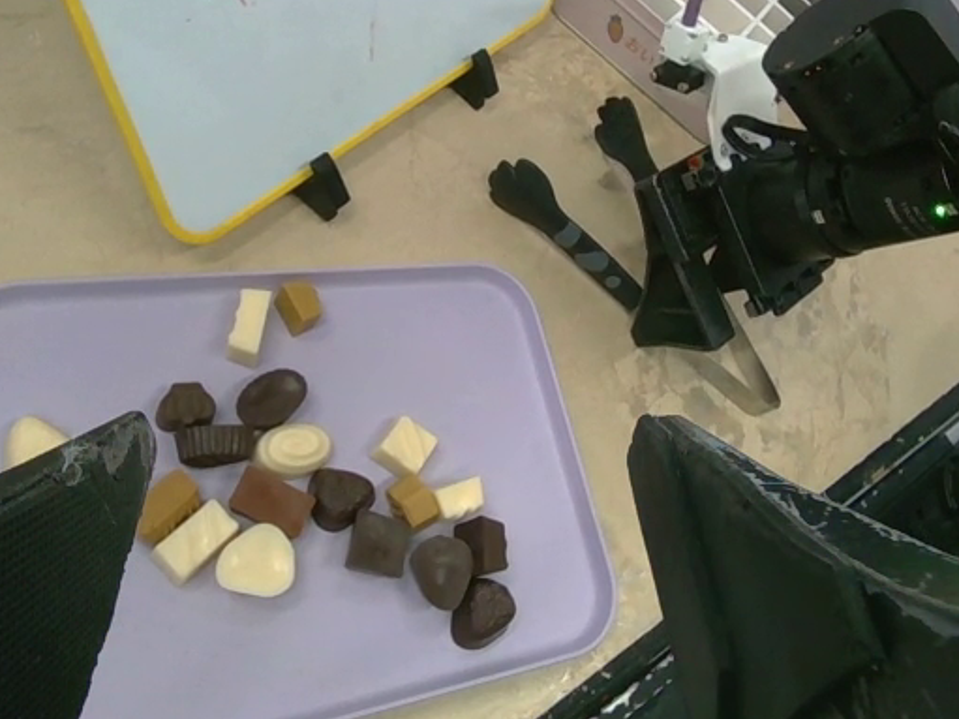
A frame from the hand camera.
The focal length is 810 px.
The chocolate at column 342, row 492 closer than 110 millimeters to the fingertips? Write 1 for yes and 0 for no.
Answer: 0
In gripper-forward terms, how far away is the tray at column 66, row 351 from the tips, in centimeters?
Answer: approx. 15.7 centimeters
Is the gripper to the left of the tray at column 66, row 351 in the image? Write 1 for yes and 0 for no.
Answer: 0
